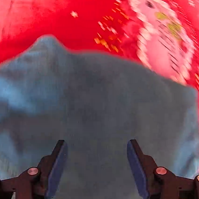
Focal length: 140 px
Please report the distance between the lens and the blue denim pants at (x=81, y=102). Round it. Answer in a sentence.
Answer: Seen from the camera, the blue denim pants at (x=81, y=102) lies at a depth of 6 inches.
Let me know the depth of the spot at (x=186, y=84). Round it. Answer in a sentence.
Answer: The spot at (x=186, y=84) has a depth from the camera of 11 inches.
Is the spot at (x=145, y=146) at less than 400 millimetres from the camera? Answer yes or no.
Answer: Yes.
